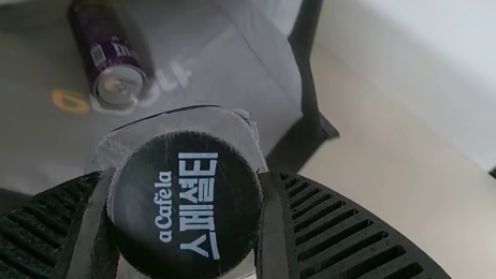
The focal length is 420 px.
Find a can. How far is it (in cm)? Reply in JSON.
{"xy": [116, 77], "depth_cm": 41.6}
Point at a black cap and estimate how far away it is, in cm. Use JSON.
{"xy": [186, 193], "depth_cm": 9.8}
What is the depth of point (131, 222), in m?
0.098
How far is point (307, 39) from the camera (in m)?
0.241
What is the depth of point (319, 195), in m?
0.103
